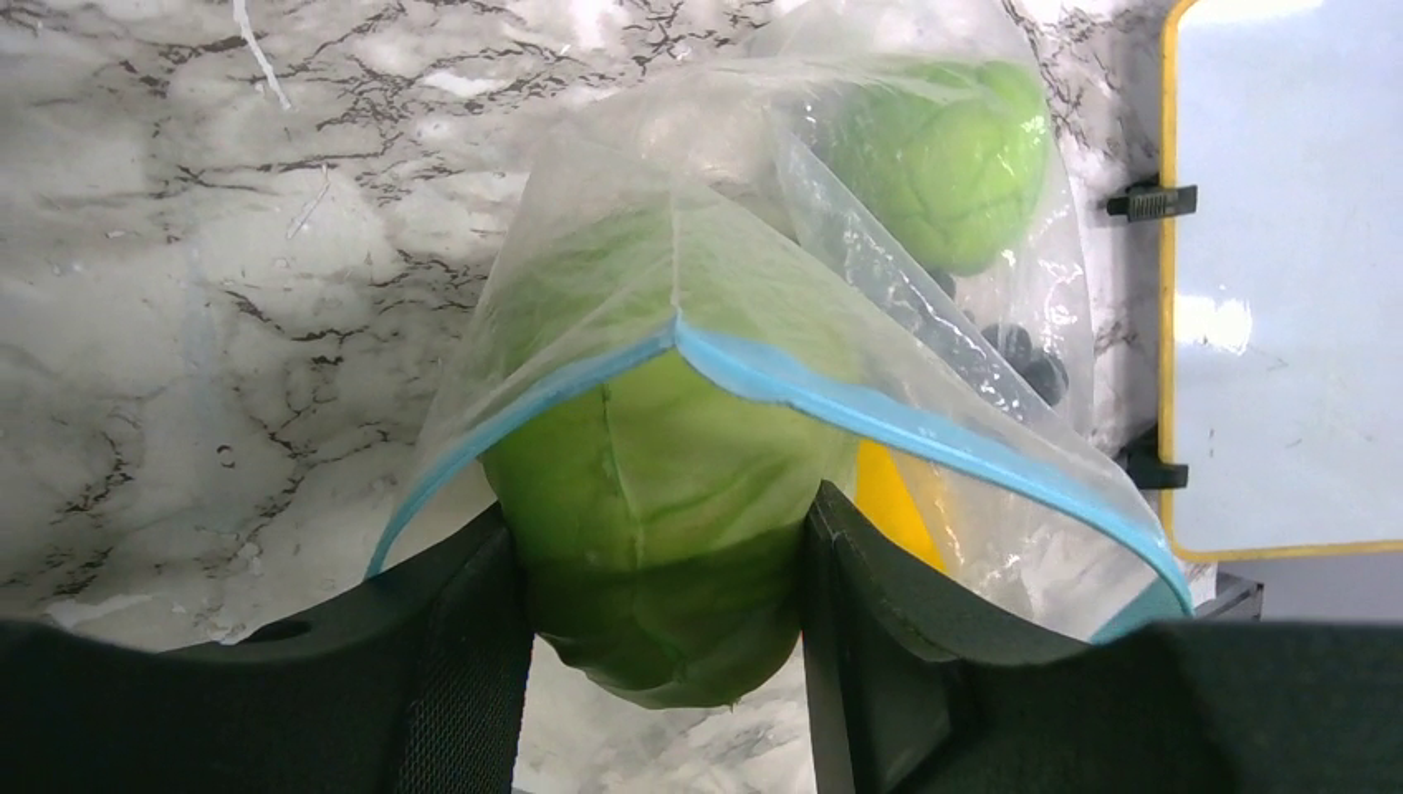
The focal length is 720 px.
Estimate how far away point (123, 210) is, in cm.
15.4
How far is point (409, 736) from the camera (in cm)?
7.6
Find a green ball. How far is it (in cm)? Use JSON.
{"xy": [937, 157], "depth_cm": 21.1}
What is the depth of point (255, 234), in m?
0.168
